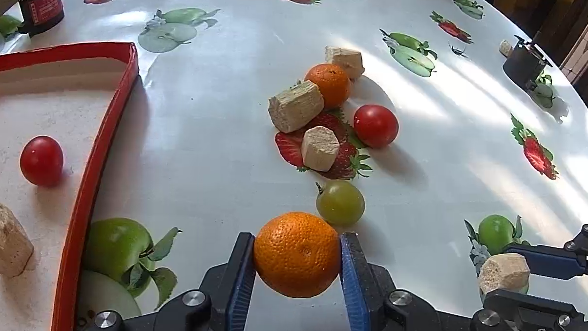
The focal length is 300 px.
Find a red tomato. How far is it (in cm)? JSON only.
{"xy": [375, 124], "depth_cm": 20.4}
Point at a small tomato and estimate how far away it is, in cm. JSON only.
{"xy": [41, 160], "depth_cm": 13.4}
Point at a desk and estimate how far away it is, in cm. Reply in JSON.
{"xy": [222, 4], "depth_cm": 31.4}
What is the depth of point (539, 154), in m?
0.27
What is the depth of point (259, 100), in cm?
22.8
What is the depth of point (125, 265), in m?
0.14
